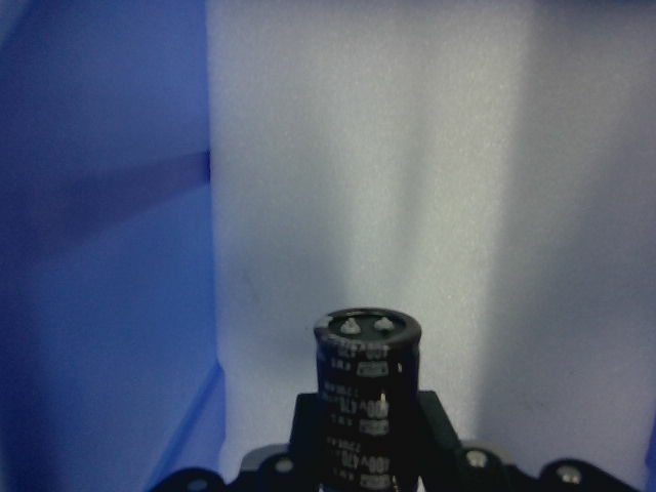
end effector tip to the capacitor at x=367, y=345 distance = 49 millimetres
